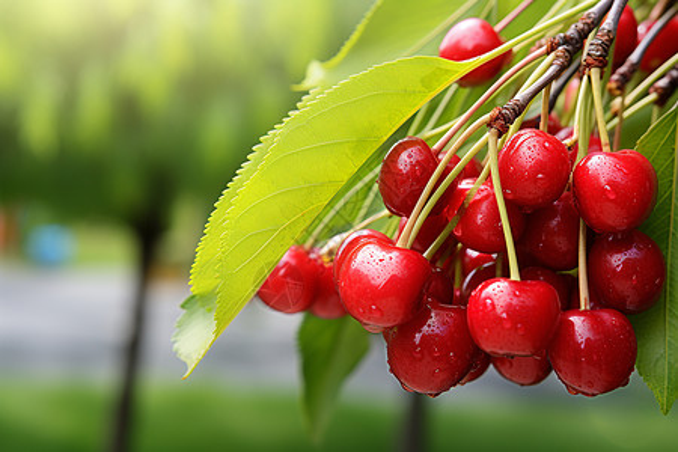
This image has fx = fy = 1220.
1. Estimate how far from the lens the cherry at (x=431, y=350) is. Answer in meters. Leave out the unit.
0.282
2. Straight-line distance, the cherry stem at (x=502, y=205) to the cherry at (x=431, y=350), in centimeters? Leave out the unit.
3.8
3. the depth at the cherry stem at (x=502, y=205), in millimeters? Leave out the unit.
271
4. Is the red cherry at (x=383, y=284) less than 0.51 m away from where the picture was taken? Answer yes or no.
yes
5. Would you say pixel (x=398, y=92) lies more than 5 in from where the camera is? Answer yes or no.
yes
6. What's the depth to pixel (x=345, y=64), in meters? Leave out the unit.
0.378
